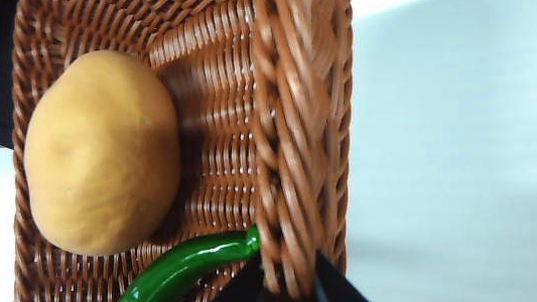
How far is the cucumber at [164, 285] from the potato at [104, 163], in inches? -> 2.1
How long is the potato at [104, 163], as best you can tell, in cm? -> 8.9
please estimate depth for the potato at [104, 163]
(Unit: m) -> 0.182
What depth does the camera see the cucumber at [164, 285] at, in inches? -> 6.8
